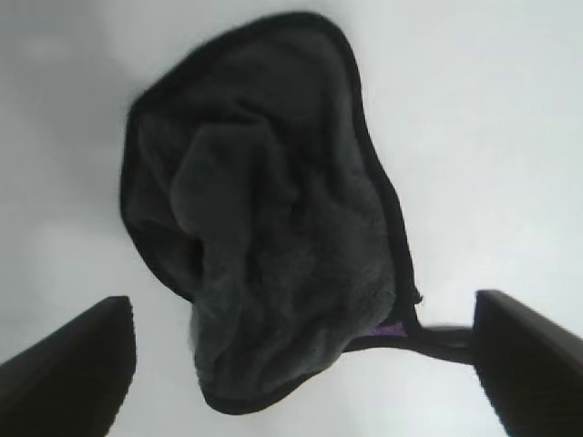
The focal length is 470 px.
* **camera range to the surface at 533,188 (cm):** 22.3
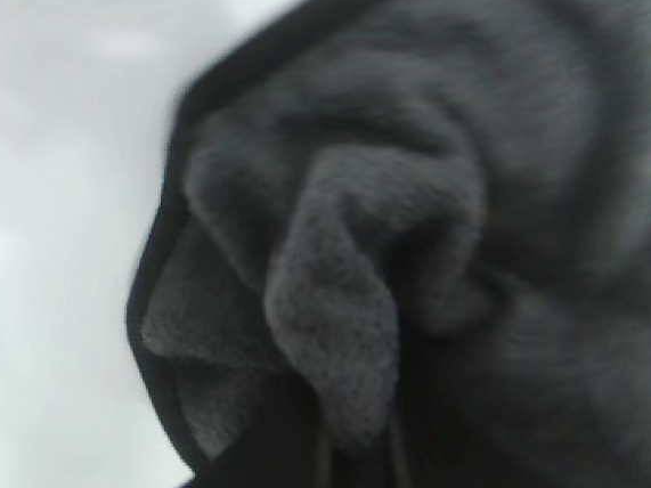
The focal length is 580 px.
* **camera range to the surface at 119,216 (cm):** 13.6
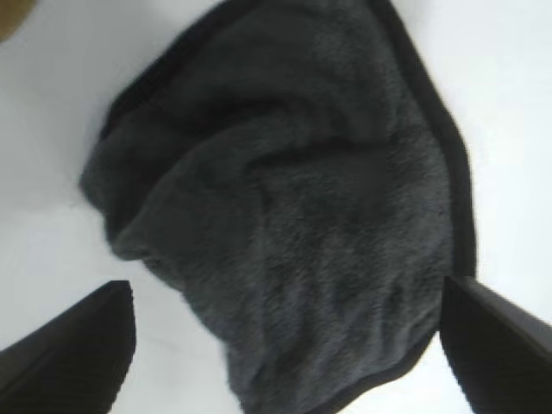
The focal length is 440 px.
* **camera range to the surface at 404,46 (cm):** 16.3
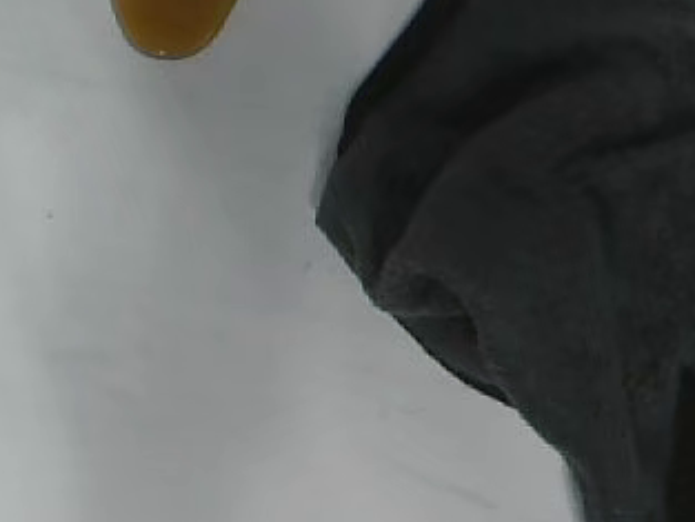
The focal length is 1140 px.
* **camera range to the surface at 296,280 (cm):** 31.6
